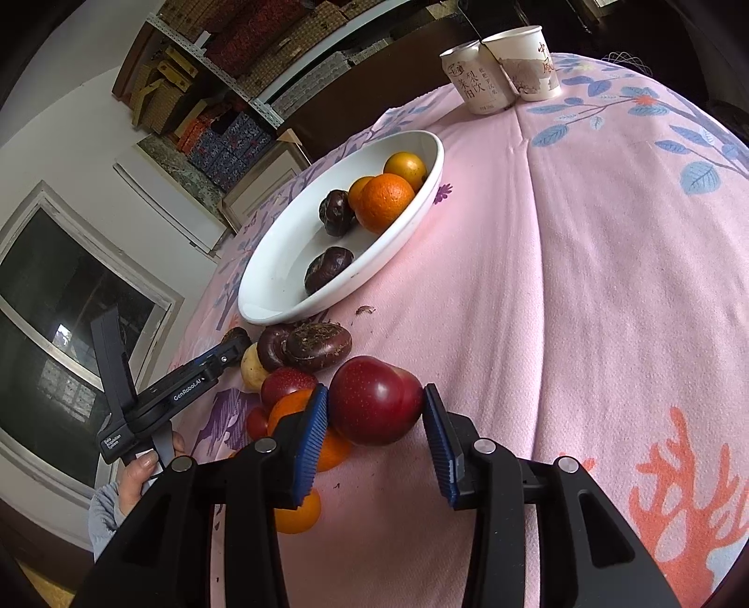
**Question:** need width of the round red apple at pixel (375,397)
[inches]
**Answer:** 1.5 inches.

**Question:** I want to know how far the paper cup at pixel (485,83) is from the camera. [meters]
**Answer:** 0.219 meters.

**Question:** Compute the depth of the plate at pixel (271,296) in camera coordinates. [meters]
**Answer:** 0.285 meters.

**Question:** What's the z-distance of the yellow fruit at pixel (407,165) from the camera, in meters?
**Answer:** 0.211 meters.

